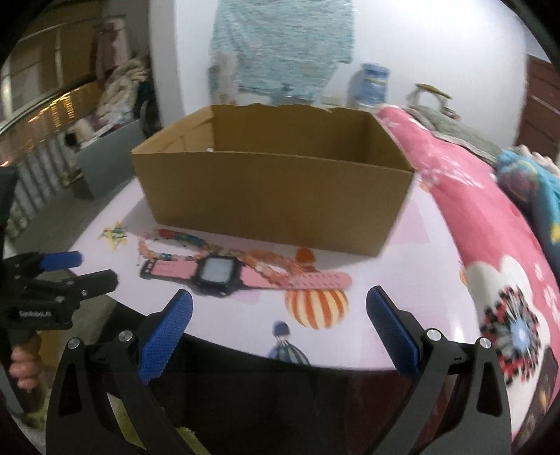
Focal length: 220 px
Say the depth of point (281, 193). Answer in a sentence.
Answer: From the viewpoint of this photo, point (281, 193) is 193mm away.
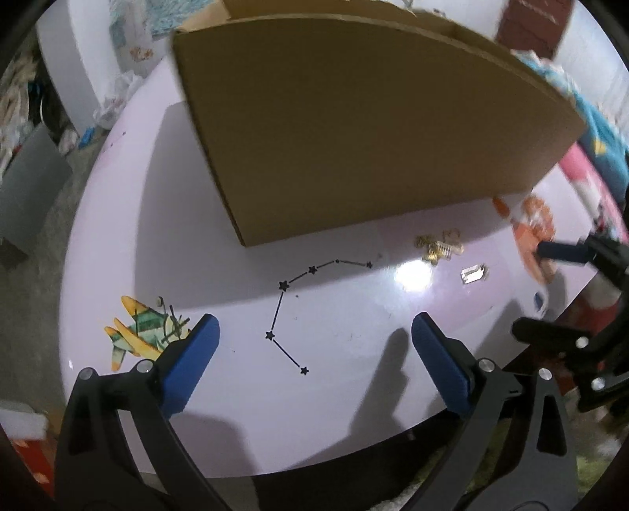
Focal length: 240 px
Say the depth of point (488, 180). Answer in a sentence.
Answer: From the viewpoint of this photo, point (488, 180) is 135mm away.
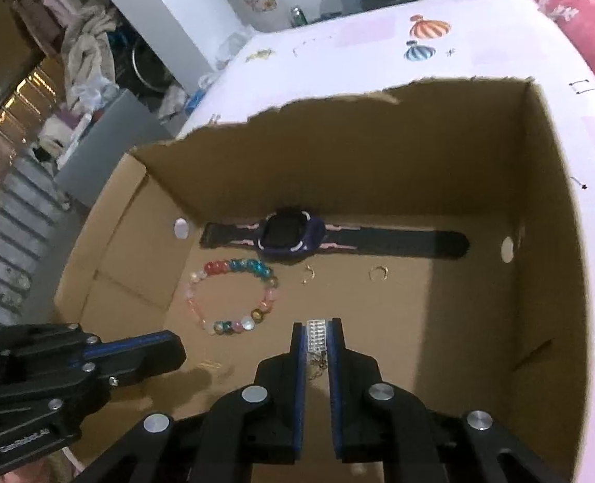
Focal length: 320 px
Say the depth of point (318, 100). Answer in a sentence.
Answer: From the viewpoint of this photo, point (318, 100) is 159mm away.
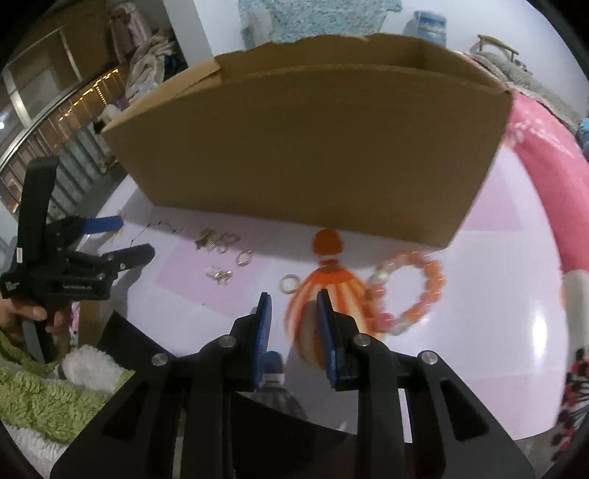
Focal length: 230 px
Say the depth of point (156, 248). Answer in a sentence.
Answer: From the viewpoint of this photo, point (156, 248) is 189mm away.
